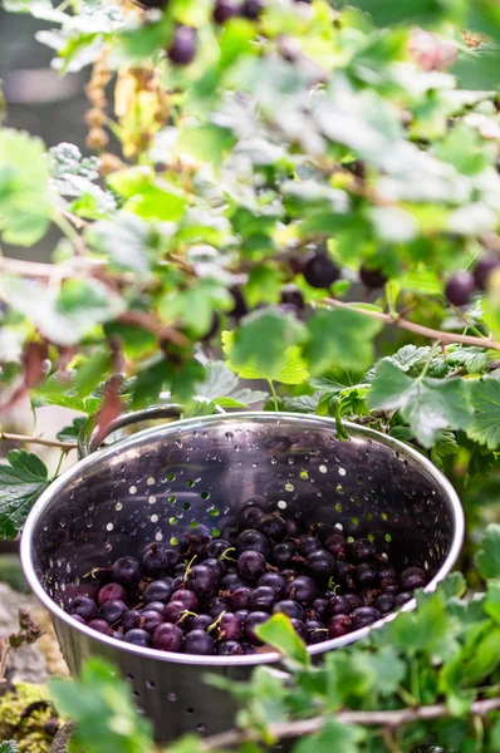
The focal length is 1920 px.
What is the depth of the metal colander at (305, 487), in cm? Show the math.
Edge pixels: (69, 670), (403, 442)
Physical size ≈ 25.6 cm
Apparent size = √((403 - 69)² + (670 - 442)²) = 404 px
Depth = focal length × physical size / apparent size = 1920 × 25.6 / 404 = 121.7 cm
